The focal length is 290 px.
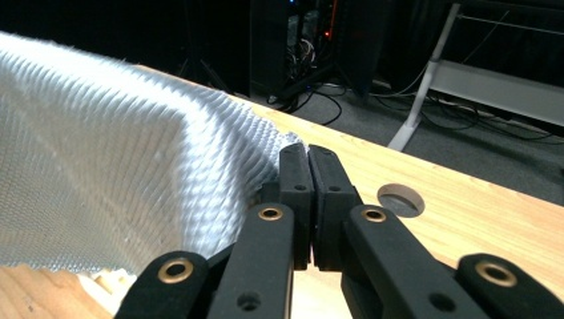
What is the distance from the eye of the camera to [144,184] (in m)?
0.11

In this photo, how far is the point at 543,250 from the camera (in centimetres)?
26.8

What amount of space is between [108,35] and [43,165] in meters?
1.25

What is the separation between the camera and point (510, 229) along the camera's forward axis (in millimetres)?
285

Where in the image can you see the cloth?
(100, 180)

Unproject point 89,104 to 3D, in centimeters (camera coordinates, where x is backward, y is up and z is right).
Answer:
(-12.1, 2.3, -8.1)

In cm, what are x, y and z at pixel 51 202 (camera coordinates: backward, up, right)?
(-15.7, -2.4, -12.6)

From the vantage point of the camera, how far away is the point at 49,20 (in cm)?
97.5

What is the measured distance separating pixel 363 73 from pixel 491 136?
0.75 m

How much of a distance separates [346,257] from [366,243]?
0.052 ft

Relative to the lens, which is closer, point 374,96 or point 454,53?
point 454,53

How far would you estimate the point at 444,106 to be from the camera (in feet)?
5.63

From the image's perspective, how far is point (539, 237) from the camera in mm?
279

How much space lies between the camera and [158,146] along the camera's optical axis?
100 mm

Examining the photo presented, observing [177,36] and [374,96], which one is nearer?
[177,36]

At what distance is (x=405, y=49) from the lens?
1.67 meters

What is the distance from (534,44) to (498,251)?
1.57m

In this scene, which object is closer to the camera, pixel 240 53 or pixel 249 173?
pixel 249 173
